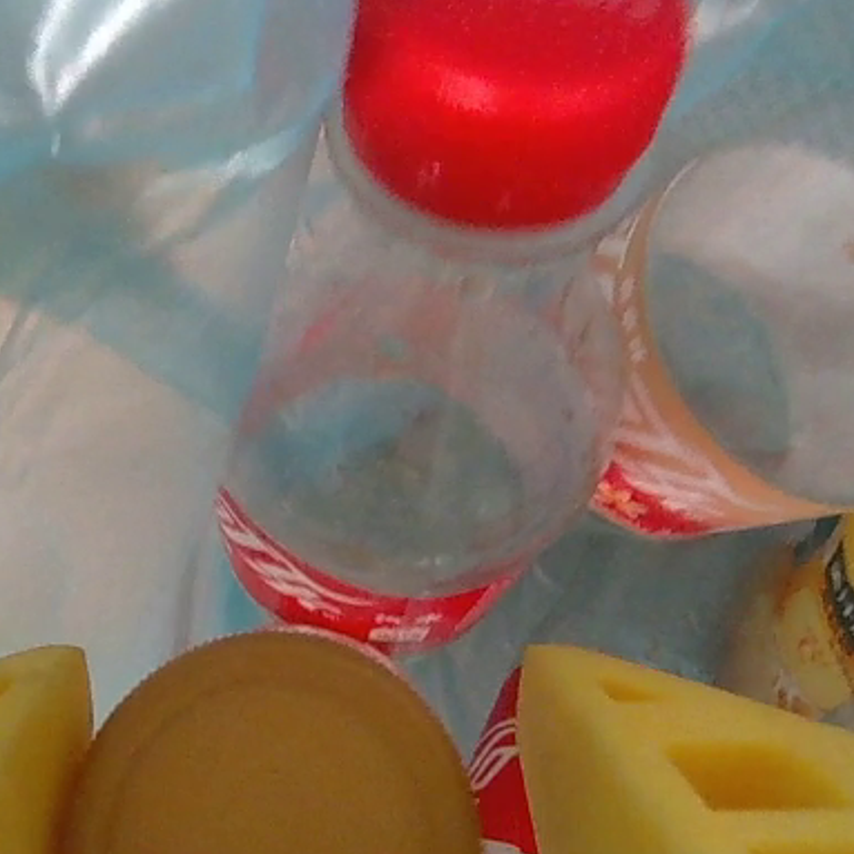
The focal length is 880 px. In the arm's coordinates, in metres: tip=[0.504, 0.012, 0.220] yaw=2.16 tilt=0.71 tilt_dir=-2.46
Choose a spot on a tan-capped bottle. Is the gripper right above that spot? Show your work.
Tan-capped bottle: pixel (268, 774)
Where the gripper would land: (307, 688)
Offset right in the image ≈ -0.003 m
Offset up in the image ≈ -0.006 m
Image right, in the arm's axes = (cos(yaw), sin(yaw)) = (cos(2.16), sin(2.16)) = (-0.556, 0.831)
Image up, in the arm's axes = (-sin(yaw), cos(yaw)) = (-0.831, -0.556)
Move = offset right × image right + offset up × image up = -0.003 × (-0.556, 0.831) + (-0.006) × (-0.831, -0.556) = (0.007, 0.001) m
New position = tip + move = (0.504, 0.012) + (0.007, 0.001) = (0.511, 0.013) m
Distance to move = √(0.007² + 0.001²) = 0.007 m
Lined up (within 0.02 m)? 0.007 < 0.02, so yes
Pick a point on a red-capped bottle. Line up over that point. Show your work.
Red-capped bottle: pixel (513, 61)
Where the gripper would land: (307, 688)
Offset right in the image ≈ 0.019 m
Offset up in the image ≈ 0.052 m
Image right, in the arm's axes = (cos(yaw), sin(yaw)) = (cos(2.16), sin(2.16)) = (-0.556, 0.831)
Image up, in the arm's axes = (-sin(yaw), cos(yaw)) = (-0.831, -0.556)
Move = offset right × image right + offset up × image up = 0.019 × (-0.556, 0.831) + 0.052 × (-0.831, -0.556) = (-0.054, -0.013) m
New position = tip + move = (0.504, 0.012) + (-0.054, -0.013) = (0.450, -0.001) m
Distance to move = √((-0.054)² + (-0.013)²) = 0.056 m
Lined up before the move (within 0.02 m)? 0.056 ≥ 0.02, so no
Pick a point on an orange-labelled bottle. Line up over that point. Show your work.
Orange-labelled bottle: pixel (792, 351)
Where the gripper would land: (307, 688)
Offset right in the image ≈ 0.071 m
Offset up in the image ≈ 0.044 m
Image right, in the arm's axes = (cos(yaw), sin(yaw)) = (cos(2.16), sin(2.16)) = (-0.556, 0.831)
Image up, in the arm's axes = (-sin(yaw), cos(yaw)) = (-0.831, -0.556)
Move = offset right × image right + offset up × image up = 0.071 × (-0.556, 0.831) + 0.044 × (-0.831, -0.556) = (-0.076, 0.035) m
New position = tip + move = (0.504, 0.012) + (-0.076, 0.035) = (0.428, 0.047) m
Distance to move = √((-0.076)² + 0.035²) = 0.084 m
Lined up before the move (within 0.02 m)? 0.084 ≥ 0.02, so no
